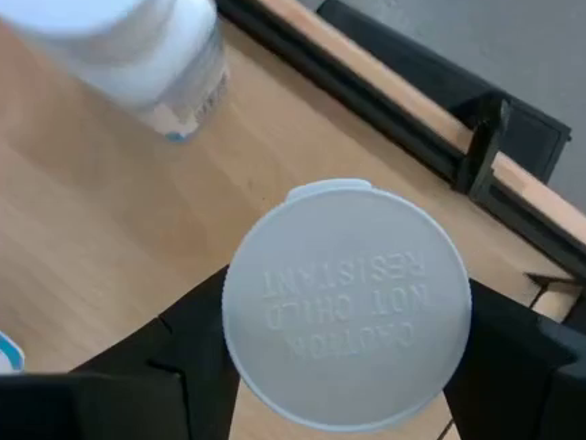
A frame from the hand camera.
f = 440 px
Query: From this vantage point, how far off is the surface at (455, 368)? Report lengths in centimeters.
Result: 8.4 cm
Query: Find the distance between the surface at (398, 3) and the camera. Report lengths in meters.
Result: 1.108 m
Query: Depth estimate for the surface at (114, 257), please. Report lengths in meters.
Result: 0.173 m
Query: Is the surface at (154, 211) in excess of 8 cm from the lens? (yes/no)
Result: yes
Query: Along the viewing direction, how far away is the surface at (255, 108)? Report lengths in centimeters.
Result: 17.8 cm
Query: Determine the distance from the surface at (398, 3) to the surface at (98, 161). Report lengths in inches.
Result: 44.5 in
